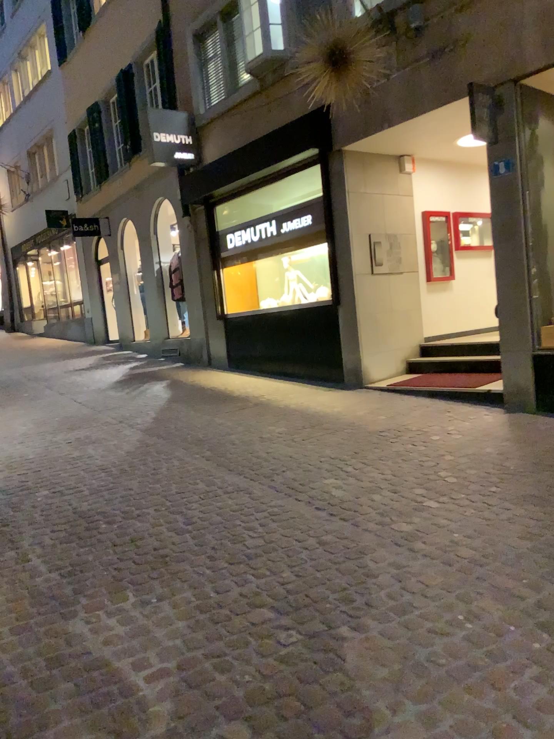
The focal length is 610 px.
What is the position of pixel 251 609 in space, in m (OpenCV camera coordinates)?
(-0.11, 1.08, 2.66)

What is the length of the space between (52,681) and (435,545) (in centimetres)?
194

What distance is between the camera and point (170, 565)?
3117 millimetres

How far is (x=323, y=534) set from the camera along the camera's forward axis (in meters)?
3.44

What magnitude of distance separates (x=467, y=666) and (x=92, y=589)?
5.64 feet

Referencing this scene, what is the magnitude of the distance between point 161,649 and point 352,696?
0.77 metres

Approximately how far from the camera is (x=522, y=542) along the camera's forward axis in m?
3.18

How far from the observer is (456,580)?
2846 millimetres

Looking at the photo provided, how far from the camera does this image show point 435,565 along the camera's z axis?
300cm

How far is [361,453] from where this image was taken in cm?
487

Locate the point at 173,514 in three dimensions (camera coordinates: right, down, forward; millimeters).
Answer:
(-644, 957, 3828)

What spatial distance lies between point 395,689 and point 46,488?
3.10m

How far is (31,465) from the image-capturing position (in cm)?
498

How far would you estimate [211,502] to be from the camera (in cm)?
401

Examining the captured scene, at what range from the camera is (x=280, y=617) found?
8.46 ft

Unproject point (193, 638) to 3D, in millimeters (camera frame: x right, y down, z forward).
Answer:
(-333, 1116, 2461)
